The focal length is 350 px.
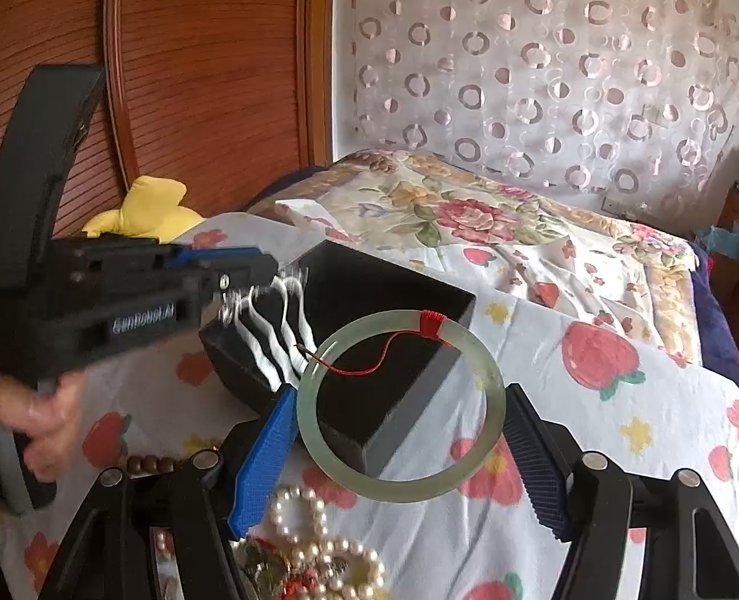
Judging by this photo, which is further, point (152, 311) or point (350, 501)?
point (350, 501)

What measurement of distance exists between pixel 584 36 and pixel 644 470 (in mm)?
1936

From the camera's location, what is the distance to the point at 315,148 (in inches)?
51.70

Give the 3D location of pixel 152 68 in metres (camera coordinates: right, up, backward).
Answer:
(-0.547, 0.560, -0.596)

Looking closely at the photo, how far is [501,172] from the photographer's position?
1823 millimetres

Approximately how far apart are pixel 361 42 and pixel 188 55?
1.453m

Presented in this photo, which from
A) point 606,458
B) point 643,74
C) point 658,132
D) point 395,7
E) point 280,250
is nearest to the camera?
point 606,458

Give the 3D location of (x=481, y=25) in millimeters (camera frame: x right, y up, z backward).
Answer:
(551, 1452, -1360)

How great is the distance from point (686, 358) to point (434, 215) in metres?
0.786

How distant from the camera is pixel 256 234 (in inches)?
15.81

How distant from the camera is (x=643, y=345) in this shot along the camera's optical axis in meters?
0.246

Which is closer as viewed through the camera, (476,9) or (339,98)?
(476,9)

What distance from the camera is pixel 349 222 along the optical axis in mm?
937

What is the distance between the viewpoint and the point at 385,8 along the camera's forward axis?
1516 mm

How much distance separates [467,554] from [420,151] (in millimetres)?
2135

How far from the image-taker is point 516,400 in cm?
9.8

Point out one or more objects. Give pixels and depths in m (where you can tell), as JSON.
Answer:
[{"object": "small gold-coloured ornament", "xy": [270, 567], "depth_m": 0.135}, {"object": "white pearl string", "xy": [327, 584]}, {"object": "red thread", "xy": [431, 324]}, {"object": "pale green bangle", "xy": [402, 406]}, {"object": "open black box", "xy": [364, 286], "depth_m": 0.260}, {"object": "white cloth", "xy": [584, 430], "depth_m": 0.195}]

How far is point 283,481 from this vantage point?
0.184 m
